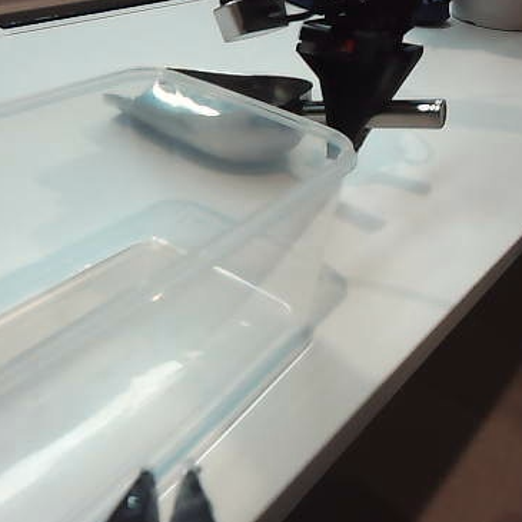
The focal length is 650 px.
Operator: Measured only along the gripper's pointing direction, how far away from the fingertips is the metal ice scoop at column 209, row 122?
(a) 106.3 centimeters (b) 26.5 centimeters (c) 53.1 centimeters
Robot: b
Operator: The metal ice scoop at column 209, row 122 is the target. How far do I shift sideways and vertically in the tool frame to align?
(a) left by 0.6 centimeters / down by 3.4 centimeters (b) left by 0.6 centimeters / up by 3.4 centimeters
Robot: a
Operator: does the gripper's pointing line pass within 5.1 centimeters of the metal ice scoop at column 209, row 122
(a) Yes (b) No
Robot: a
